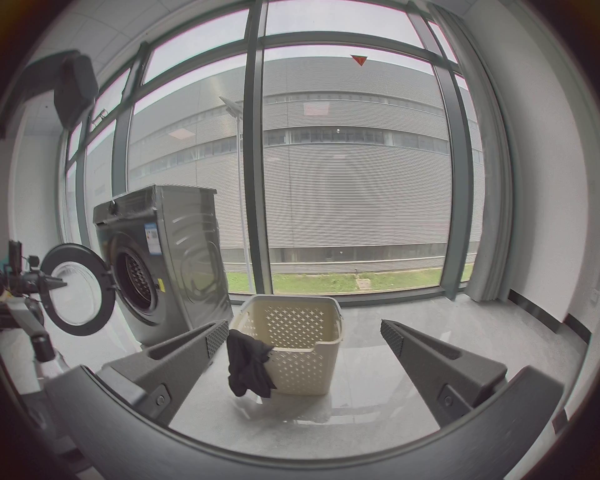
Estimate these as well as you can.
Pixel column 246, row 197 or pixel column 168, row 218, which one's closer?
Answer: pixel column 168, row 218
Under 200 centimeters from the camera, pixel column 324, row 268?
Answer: yep
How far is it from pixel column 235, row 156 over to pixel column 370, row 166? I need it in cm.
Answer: roughly 87.1 centimeters
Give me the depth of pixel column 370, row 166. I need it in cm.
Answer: roughly 91.3 centimeters
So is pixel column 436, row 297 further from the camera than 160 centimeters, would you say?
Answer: nope
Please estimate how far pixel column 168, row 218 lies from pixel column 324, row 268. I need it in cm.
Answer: roughly 92.5 centimeters
